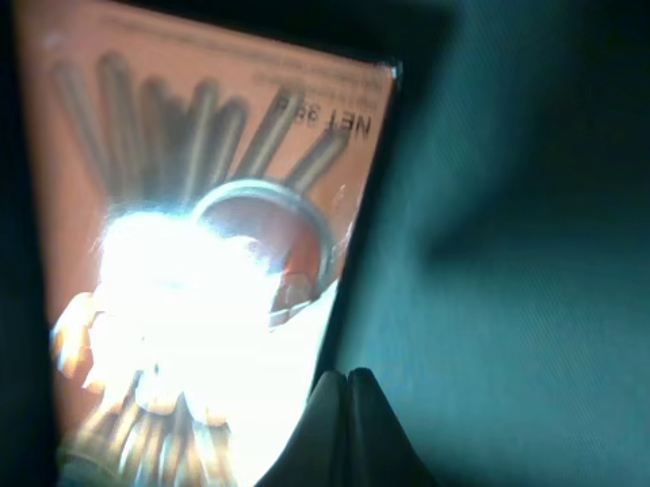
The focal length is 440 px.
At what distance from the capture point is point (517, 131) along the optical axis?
0.095 m

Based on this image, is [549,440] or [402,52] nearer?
[402,52]

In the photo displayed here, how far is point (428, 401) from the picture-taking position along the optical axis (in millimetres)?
129

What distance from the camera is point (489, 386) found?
0.401ft

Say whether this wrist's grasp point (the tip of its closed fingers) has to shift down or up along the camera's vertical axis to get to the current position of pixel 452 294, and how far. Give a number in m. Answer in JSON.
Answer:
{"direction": "up", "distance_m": 0.021}

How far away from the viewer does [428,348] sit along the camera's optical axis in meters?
0.122

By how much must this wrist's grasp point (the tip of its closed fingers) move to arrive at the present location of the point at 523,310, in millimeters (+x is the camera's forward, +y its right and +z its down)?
(16, 48, -17)

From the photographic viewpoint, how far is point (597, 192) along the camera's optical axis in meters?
0.095

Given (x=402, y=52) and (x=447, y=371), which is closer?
(x=402, y=52)

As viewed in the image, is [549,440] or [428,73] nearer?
[428,73]

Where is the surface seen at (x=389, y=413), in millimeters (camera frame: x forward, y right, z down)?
(72, 11, 28)

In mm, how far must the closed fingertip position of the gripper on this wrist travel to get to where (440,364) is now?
41

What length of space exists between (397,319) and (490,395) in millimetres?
35

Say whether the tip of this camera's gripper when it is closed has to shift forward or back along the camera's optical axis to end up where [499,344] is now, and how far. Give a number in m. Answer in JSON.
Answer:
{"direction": "forward", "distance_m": 0.021}

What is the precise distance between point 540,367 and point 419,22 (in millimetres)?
92

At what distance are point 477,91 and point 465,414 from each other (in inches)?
3.57

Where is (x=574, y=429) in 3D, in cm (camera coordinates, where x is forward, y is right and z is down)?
(12.0, 7.0, 5.2)

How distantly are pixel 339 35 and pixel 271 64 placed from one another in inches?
0.76

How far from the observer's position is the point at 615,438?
11.8 centimetres

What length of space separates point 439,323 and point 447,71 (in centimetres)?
6.4

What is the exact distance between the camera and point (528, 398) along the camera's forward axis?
0.395 ft

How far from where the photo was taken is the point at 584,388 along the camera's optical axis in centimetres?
11.5

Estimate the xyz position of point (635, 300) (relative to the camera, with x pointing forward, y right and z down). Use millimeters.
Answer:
(102, 75, 14)

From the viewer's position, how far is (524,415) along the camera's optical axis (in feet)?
0.403
